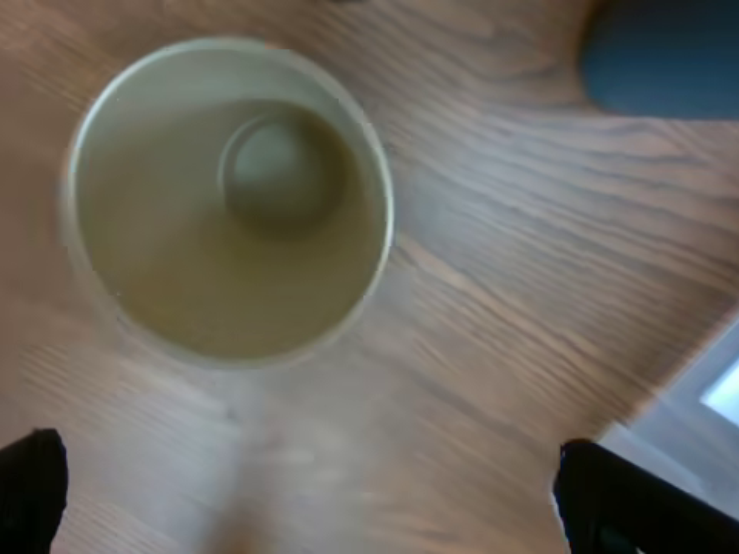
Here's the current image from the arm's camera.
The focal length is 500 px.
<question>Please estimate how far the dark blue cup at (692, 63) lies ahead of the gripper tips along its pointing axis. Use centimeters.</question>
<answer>12.7 cm.</answer>
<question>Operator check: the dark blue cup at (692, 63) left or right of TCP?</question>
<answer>Right.</answer>
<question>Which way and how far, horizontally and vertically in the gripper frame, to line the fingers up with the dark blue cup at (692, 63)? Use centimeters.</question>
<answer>Right 13.8 cm, up 6.3 cm.</answer>
